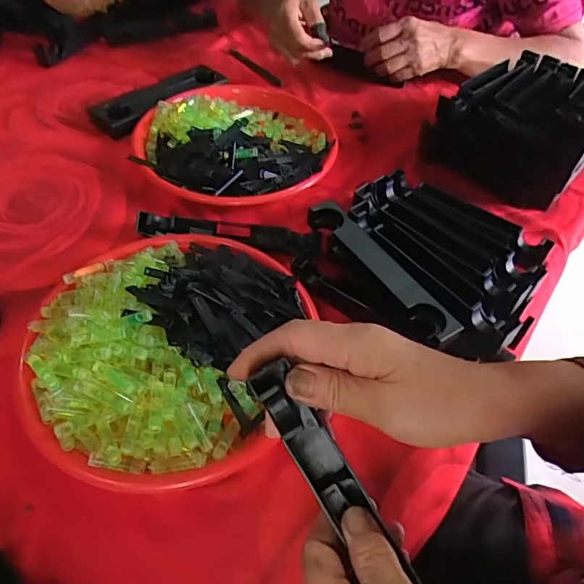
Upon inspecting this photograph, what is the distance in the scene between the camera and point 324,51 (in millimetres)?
696

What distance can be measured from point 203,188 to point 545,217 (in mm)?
413

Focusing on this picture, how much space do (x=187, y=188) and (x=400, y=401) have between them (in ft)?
1.30

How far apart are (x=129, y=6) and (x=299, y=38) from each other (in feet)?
1.39

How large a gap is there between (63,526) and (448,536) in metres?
0.30

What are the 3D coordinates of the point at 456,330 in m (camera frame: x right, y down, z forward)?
(0.140, 0.033, 0.425)

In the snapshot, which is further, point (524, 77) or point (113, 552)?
point (524, 77)

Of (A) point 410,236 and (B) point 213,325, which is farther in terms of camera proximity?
(A) point 410,236

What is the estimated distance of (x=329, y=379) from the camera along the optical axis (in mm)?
277

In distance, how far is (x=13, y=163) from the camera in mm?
621

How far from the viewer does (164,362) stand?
413 mm

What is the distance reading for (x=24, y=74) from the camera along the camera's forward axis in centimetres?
76.8

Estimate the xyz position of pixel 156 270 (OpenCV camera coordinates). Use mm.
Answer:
(-122, -19, 448)

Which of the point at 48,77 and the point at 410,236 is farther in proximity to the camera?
the point at 48,77

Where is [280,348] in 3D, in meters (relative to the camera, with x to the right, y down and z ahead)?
(-0.007, 0.031, 0.278)

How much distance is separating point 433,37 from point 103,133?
492 millimetres

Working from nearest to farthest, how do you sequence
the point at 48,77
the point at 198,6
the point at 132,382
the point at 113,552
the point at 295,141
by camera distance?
the point at 113,552 → the point at 132,382 → the point at 295,141 → the point at 48,77 → the point at 198,6

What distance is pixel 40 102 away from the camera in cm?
71.5

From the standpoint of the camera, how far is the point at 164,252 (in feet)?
1.62

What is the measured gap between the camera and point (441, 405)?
252mm

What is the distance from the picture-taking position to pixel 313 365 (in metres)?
0.28

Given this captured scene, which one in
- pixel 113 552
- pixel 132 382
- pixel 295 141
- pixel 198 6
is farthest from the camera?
pixel 198 6

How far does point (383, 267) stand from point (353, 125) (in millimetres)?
331
